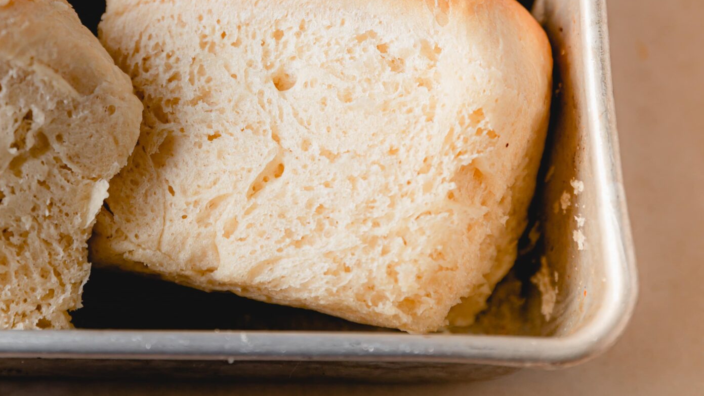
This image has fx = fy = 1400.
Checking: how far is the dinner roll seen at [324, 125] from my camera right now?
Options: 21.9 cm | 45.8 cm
21.9 cm
